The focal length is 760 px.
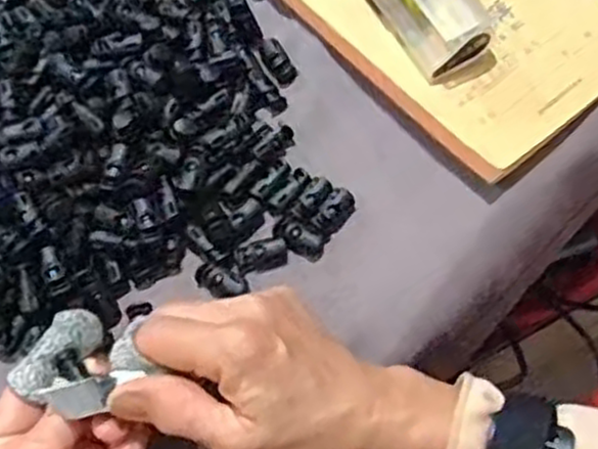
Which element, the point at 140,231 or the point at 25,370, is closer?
the point at 25,370

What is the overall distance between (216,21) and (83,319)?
0.199 metres

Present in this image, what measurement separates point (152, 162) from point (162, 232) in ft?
0.134

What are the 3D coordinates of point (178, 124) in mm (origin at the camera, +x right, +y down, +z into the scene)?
(-65, -55, 419)

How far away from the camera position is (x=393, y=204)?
1.383ft

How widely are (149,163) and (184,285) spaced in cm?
6.8

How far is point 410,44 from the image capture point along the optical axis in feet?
1.448

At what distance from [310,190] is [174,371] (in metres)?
0.128

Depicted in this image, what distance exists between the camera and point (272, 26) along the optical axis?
0.462 metres

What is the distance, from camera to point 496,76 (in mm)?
431

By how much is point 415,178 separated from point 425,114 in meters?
0.037

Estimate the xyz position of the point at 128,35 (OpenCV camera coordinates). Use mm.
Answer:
(-97, -108, 438)

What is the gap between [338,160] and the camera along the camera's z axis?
432 millimetres

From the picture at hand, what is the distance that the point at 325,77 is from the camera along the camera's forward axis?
1.460 feet

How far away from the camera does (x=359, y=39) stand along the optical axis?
1.467 ft

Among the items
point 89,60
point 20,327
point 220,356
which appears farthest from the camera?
point 89,60

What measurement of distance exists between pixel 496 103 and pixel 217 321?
20.3 cm

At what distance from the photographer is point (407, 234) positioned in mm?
413

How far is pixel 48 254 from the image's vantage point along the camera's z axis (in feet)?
1.293

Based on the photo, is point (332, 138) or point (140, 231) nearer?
point (140, 231)

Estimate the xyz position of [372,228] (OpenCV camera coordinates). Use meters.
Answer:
(0.041, 0.002, 0.417)

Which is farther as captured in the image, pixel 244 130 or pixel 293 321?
pixel 244 130

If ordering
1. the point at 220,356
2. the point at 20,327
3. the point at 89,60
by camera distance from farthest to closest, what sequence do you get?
the point at 89,60, the point at 20,327, the point at 220,356
